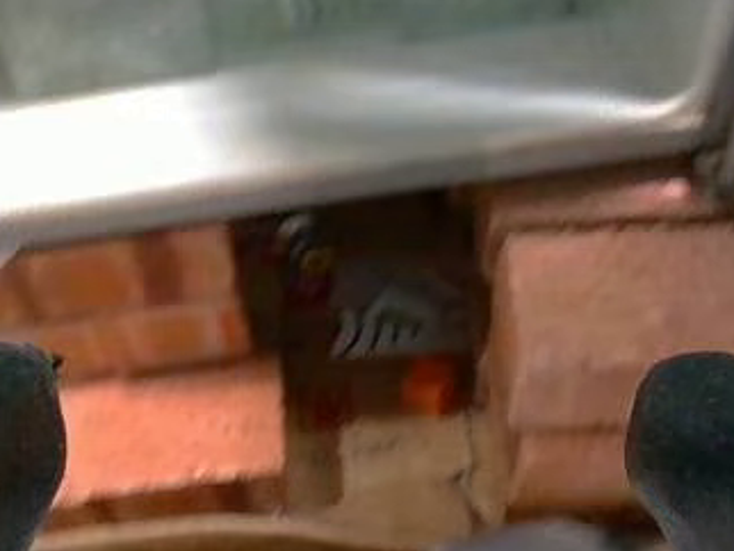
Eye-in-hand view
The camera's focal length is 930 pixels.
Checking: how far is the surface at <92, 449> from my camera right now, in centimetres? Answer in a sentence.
It's about 60.7 centimeters away.

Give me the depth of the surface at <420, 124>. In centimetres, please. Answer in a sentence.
It's about 52.0 centimeters away.

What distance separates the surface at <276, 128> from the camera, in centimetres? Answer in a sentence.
I'd estimate 52.4 centimeters.

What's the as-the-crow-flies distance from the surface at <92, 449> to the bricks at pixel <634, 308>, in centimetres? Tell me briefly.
Around 35.7 centimeters, point to point.

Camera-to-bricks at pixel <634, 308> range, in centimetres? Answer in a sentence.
It's roughly 49.9 centimeters from the lens.

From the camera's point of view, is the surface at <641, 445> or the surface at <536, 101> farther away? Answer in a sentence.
The surface at <536, 101> sits farther back.

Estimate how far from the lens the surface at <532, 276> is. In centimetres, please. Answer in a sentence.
The depth is 51.7 centimeters.

